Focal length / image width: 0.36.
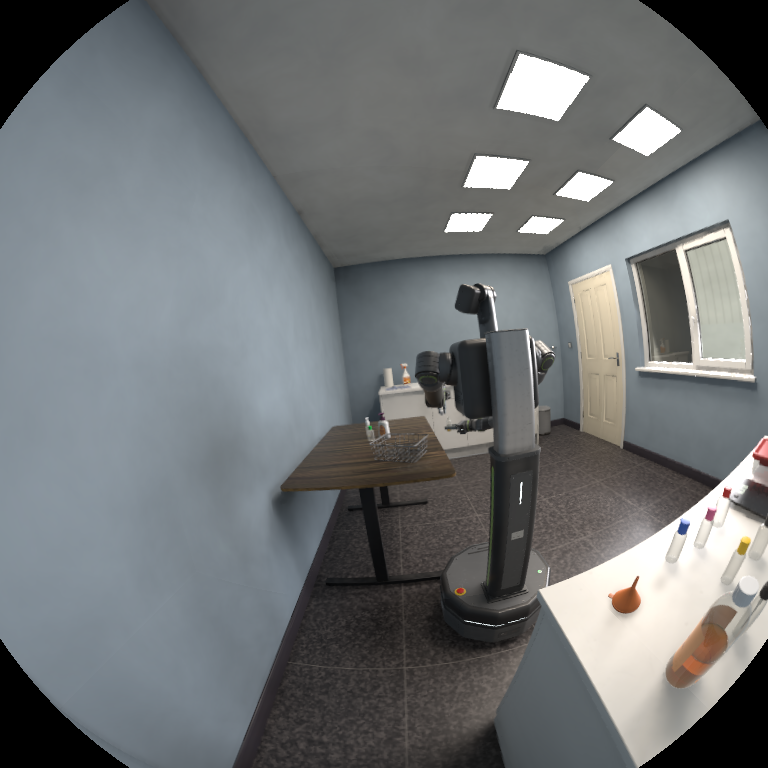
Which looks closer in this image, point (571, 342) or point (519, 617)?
point (519, 617)

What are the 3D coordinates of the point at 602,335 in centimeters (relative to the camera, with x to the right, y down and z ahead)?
(257.9, -57.2, 253.5)

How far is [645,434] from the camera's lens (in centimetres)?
191.1

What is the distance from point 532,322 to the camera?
3498 millimetres

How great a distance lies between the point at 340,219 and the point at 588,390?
3.529 metres

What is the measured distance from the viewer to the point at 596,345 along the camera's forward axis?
2682mm

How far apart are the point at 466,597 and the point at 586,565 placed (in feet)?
2.753

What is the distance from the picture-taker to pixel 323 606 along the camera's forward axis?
1.143 meters

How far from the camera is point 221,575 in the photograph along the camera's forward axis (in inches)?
25.30

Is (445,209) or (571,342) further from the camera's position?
(571,342)

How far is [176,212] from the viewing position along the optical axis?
23.61 inches

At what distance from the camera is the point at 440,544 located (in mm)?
1625

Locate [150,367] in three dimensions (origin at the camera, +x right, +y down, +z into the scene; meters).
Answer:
(-0.613, -0.043, 0.548)

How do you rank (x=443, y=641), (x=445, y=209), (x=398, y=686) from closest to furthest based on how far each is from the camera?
1. (x=398, y=686)
2. (x=443, y=641)
3. (x=445, y=209)

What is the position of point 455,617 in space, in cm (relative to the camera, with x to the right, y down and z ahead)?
(30.4, 99.4, 86.0)

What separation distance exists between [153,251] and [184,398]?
1.475ft

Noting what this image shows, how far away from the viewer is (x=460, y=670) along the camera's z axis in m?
0.665

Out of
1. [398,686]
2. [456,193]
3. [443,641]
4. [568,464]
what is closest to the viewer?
[398,686]

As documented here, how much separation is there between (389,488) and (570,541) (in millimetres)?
1746

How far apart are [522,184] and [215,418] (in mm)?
2618

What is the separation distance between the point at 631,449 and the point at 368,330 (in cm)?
353.8

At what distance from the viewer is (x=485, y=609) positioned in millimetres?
783

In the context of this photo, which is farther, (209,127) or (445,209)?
(445,209)
